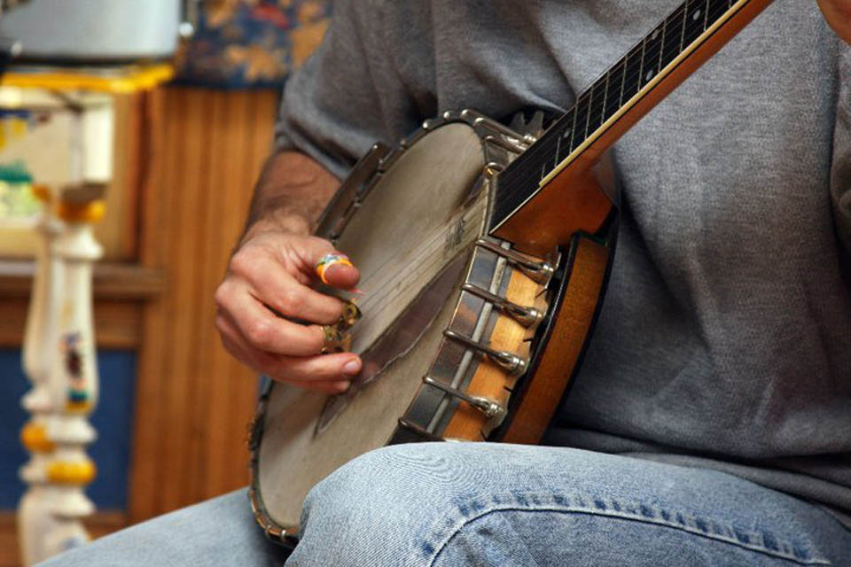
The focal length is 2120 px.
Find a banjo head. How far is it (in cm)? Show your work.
Location: (407, 316)
Edge pixels: (293, 543), (495, 125)
Size in the image = √((495 - 293)² + (543 - 125)²) = 464 px
Actual size ≈ 27.5 cm
Depth = focal length × actual size / size in the image = 2120 × 27.5 / 464 = 125.6 cm
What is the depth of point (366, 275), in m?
1.34
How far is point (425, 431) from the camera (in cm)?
114.8
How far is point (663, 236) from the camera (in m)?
1.19
